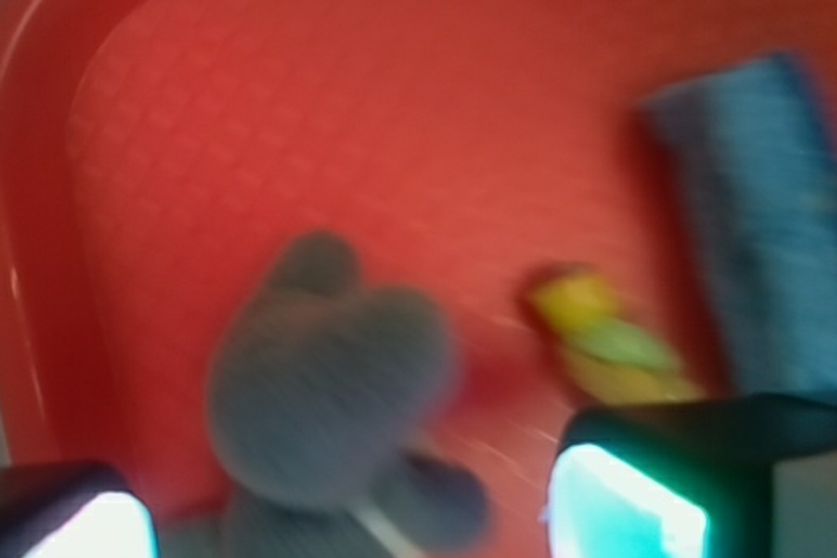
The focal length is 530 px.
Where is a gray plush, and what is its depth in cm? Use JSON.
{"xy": [333, 368], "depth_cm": 6.7}
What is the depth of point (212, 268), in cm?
10.8
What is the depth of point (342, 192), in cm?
10.7
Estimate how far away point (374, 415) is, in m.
0.066
